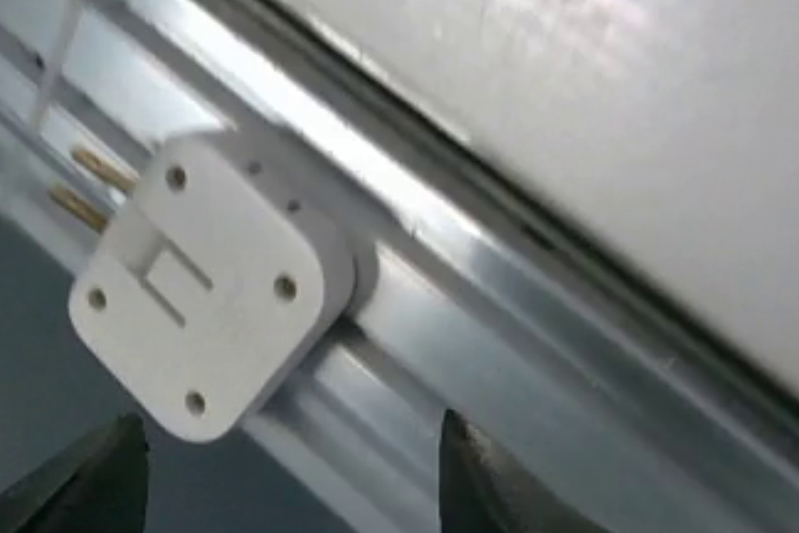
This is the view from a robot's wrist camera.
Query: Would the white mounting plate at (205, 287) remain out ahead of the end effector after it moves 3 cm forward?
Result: yes
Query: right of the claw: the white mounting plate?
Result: no
